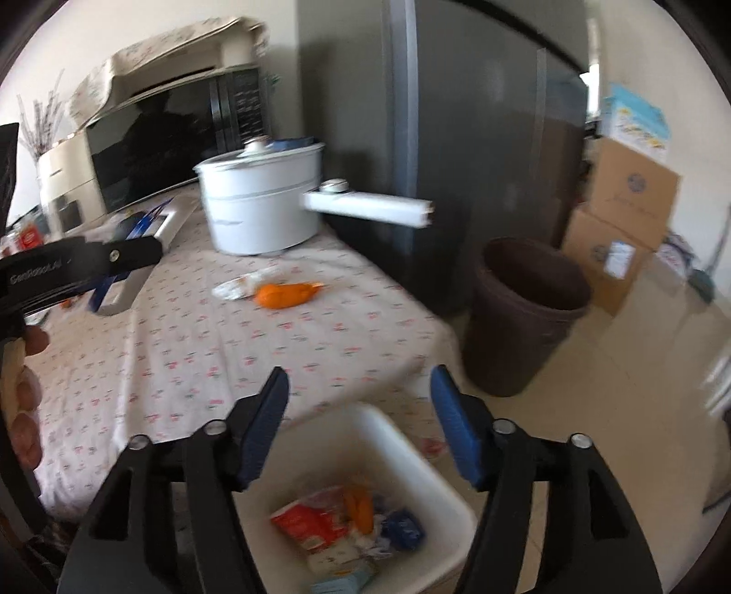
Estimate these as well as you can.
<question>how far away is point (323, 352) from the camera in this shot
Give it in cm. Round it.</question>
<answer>30 centimeters</answer>
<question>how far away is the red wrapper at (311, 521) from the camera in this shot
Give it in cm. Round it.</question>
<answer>32 centimeters</answer>
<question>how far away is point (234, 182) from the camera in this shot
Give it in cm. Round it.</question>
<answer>38 centimeters</answer>
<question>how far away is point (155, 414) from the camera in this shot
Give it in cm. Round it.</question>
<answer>22 centimeters</answer>
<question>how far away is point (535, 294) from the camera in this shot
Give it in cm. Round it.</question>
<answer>57 centimeters</answer>
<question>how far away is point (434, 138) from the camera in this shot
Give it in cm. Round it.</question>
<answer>41 centimeters</answer>
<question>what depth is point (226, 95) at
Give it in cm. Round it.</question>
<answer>44 centimeters</answer>
